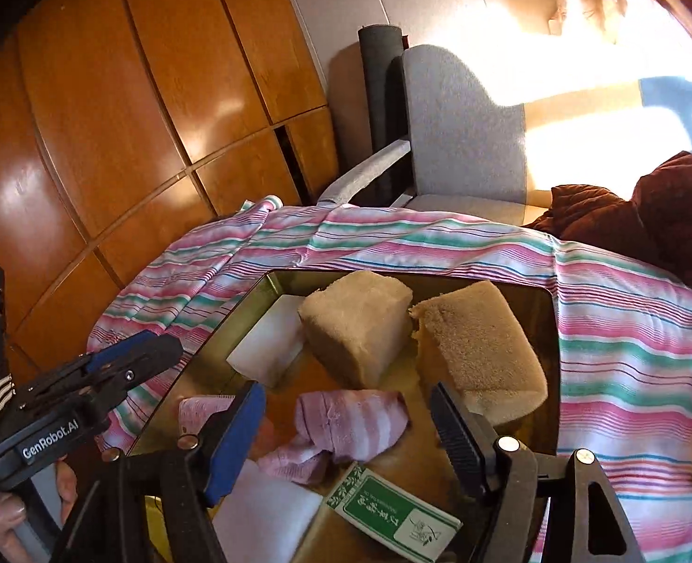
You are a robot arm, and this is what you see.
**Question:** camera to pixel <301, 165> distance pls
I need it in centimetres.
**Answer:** It's roughly 111.1 centimetres from the lens.

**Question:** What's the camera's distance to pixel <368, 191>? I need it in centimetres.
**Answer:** Approximately 110.6 centimetres.

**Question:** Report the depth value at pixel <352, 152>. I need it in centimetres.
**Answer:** It's roughly 129.7 centimetres from the lens.

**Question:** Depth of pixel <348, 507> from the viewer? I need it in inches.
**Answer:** About 4.6 inches.

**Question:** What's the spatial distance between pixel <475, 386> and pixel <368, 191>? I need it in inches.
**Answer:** Approximately 42.5 inches.

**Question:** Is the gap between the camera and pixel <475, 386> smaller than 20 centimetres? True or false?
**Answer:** True.

